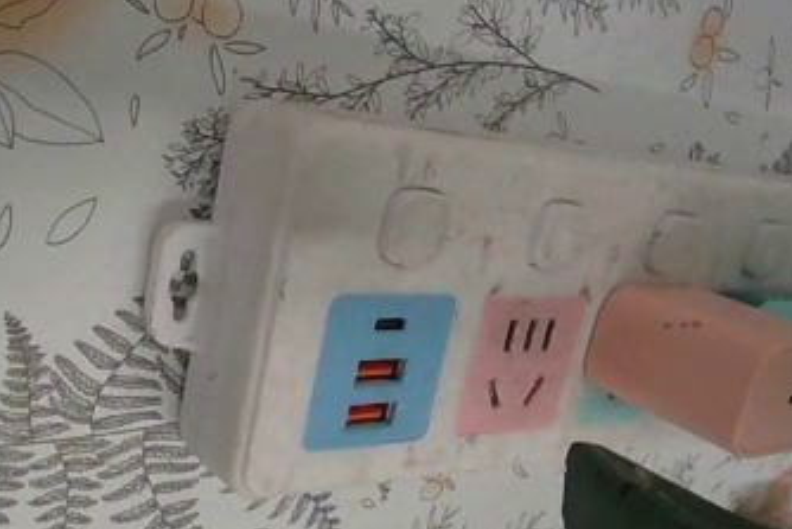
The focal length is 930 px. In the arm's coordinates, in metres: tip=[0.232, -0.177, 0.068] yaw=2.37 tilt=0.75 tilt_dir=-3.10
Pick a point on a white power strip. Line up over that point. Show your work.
White power strip: at (309, 233)
Where the gripper would land: (126, 348)
Gap right in the picture ≈ 0.024 m
Gap up in the picture ≈ 0.029 m
Picture right, in the arm's axes = (cos(yaw), sin(yaw)) = (cos(2.37), sin(2.37)) = (-0.717, 0.697)
Picture up, in the arm's axes = (-sin(yaw), cos(yaw)) = (-0.697, -0.717)
Move = gap right · picture right + gap up · picture up = 0.024 · (-0.717, 0.697) + 0.029 · (-0.697, -0.717) = (-0.037, -0.004) m
Target = tip + move = (0.232, -0.177) + (-0.037, -0.004) = (0.195, -0.181) m
Length of the move = √((-0.037)² + (-0.004)²) = 0.037 m
Lined up before moving (within 0.02 m)? 0.037 ≥ 0.02, so no
